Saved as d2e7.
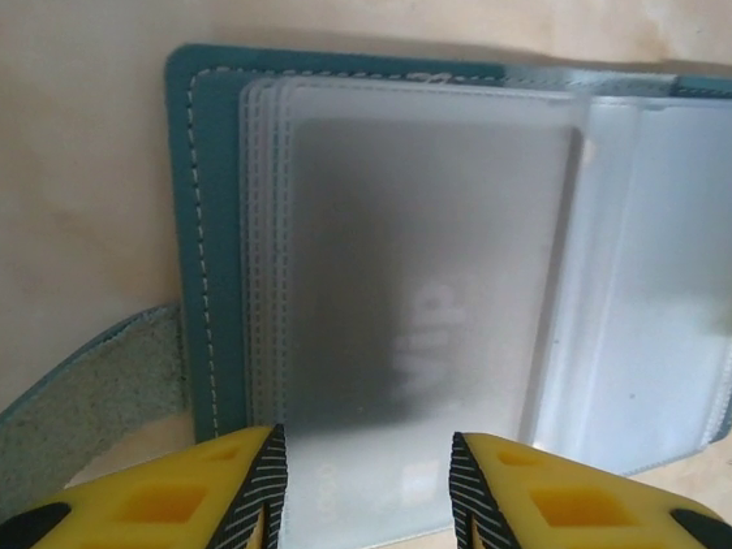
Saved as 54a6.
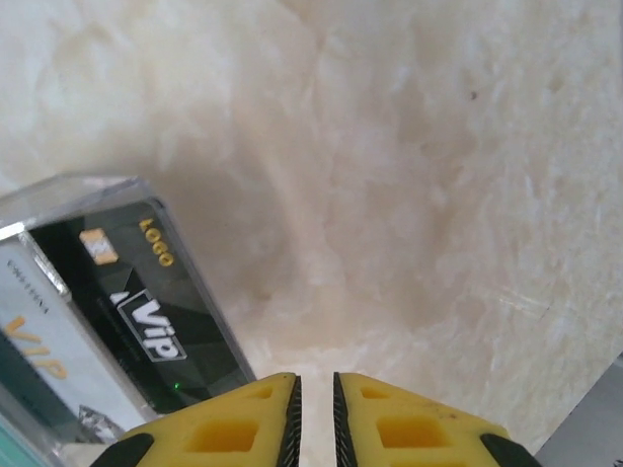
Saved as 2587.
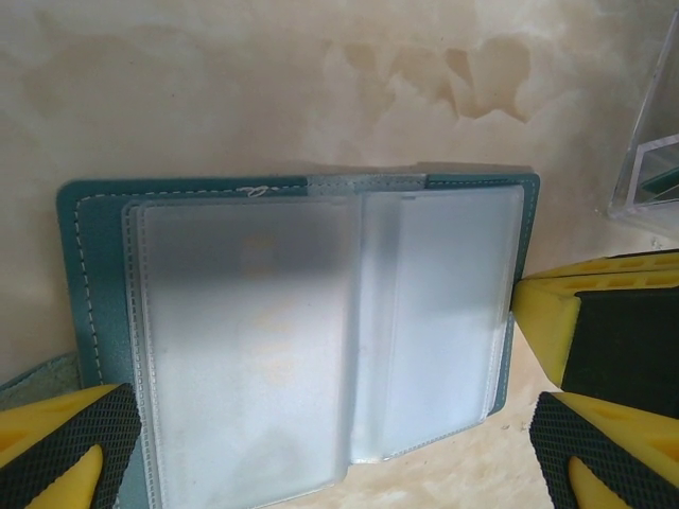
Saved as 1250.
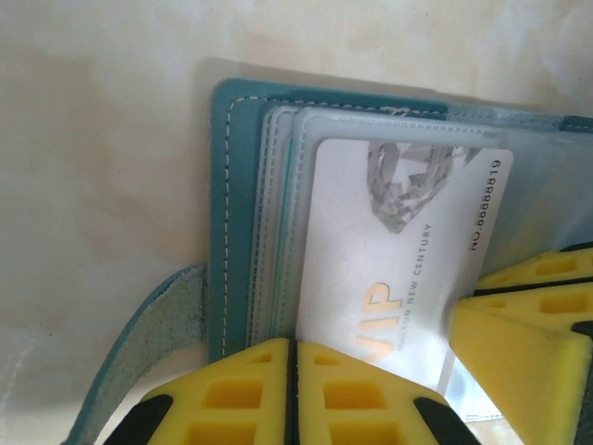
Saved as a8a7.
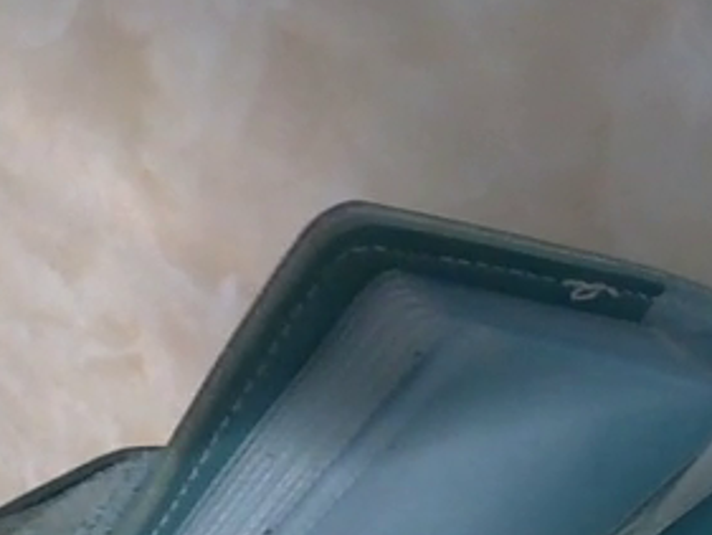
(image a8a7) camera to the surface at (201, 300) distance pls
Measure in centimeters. about 19.7 centimetres
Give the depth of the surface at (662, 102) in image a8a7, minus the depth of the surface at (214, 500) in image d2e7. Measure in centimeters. 8.2 centimetres
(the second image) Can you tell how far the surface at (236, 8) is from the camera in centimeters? about 17.1 centimetres
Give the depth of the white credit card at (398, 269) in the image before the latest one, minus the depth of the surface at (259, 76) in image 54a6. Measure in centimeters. -9.0 centimetres
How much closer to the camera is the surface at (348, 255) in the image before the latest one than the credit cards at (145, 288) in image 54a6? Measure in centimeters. 3.9 centimetres
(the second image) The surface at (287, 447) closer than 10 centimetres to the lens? yes
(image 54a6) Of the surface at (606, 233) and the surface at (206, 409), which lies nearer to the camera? the surface at (206, 409)
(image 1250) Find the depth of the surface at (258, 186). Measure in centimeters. about 7.7 centimetres
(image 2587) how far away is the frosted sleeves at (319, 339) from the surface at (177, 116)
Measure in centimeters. about 7.1 centimetres
